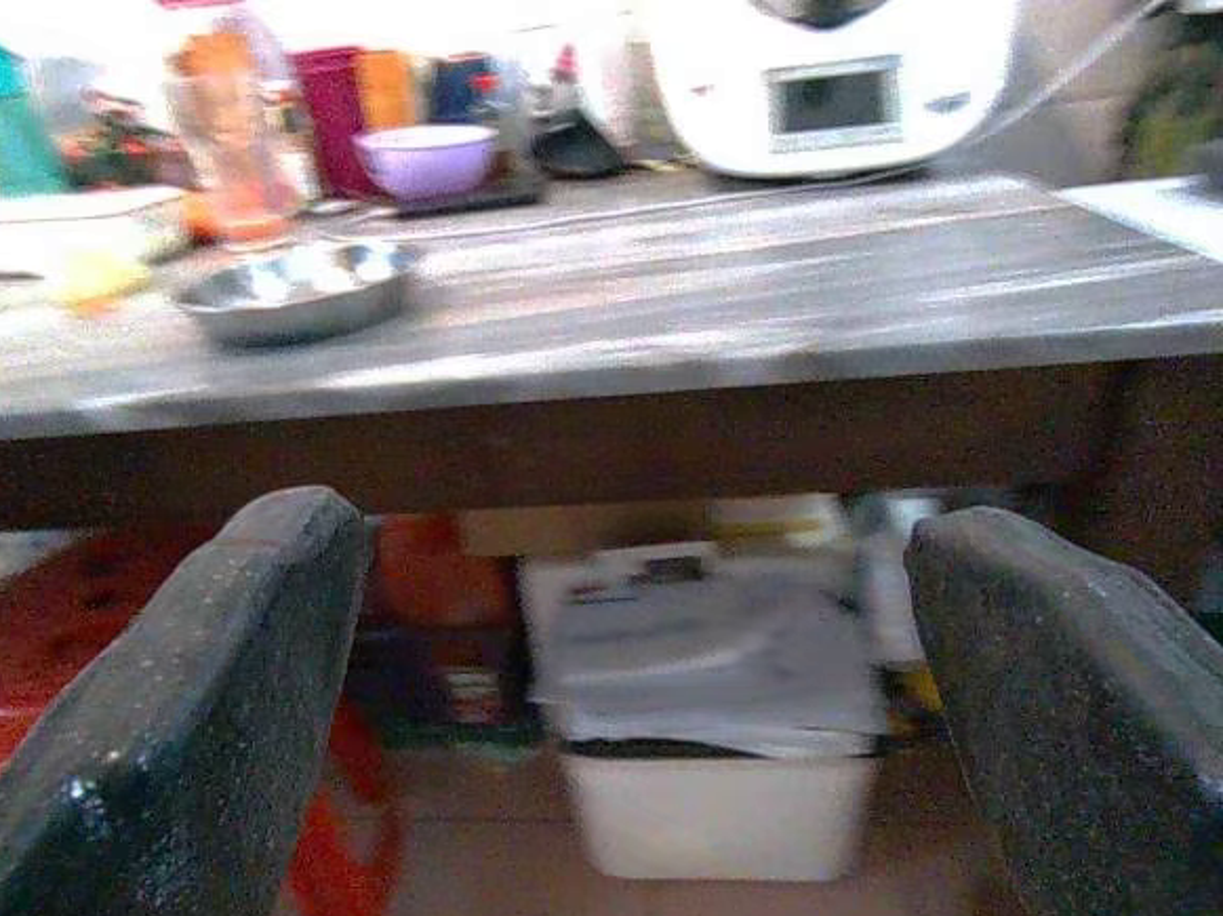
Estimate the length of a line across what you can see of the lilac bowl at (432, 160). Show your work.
Actual size ≈ 13.1 cm
Opposite edges: (366, 169), (493, 152)
Size in pixels = √((493 - 366)² + (169 - 152)²) = 128 px
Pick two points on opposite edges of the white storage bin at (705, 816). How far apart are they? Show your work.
Actual size ≈ 29.6 cm
Opposite edges: (576, 815), (861, 819)
Size in pixels = √((861 - 576)² + (819 - 815)²) = 285 px
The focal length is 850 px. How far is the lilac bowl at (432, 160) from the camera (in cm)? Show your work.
Depth = focal length × actual size / size in pixels = 850 × 13.1 / 128 = 87.0 cm
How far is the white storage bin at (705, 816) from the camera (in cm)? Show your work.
Depth = focal length × actual size / size in pixels = 850 × 29.6 / 285 = 88.3 cm
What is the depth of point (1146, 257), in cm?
44.4
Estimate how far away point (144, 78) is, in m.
1.030
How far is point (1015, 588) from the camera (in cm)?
8.0
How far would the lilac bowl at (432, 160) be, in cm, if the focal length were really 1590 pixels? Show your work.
Depth = focal length × actual size / size in pixels = 1590 × 13.1 / 128 = 162.7 cm
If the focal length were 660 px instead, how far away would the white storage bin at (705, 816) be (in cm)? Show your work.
Depth = focal length × actual size / size in pixels = 660 × 29.6 / 285 = 68.5 cm
